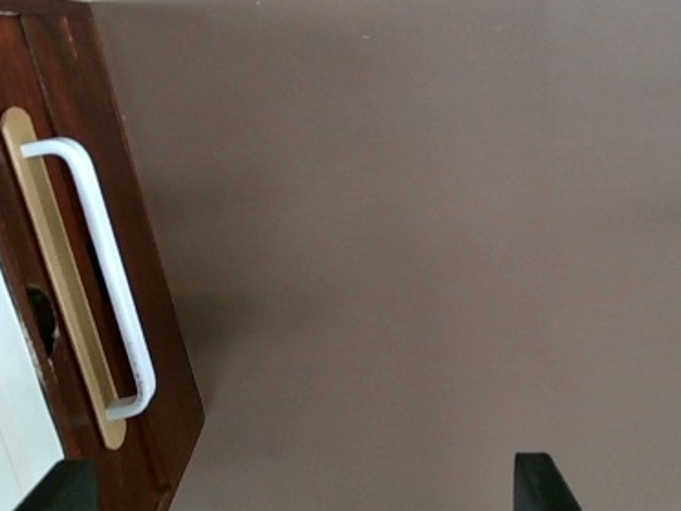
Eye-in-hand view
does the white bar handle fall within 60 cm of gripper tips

Yep

